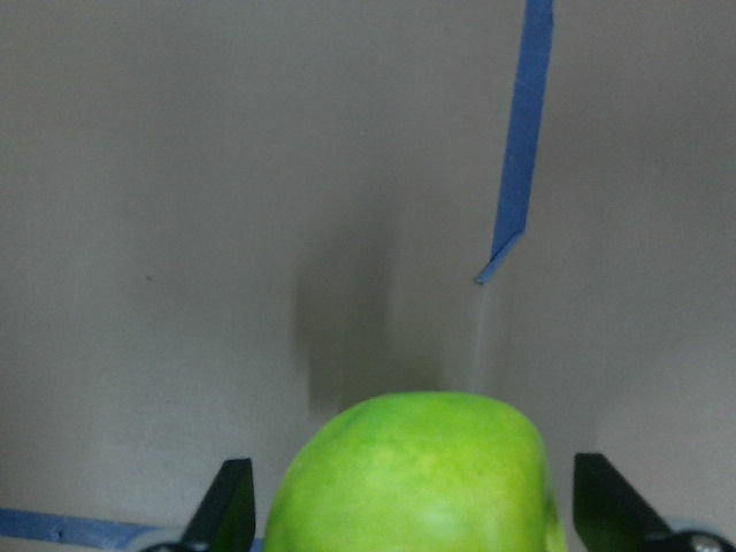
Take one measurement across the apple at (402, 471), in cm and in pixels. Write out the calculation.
True size ≈ 7.4 cm
Endpoints: (286, 471), (549, 471)
Size in pixels = 549 - 286 = 263 px
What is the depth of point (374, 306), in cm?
17.4
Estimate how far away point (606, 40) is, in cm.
16.8
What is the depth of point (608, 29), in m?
0.168
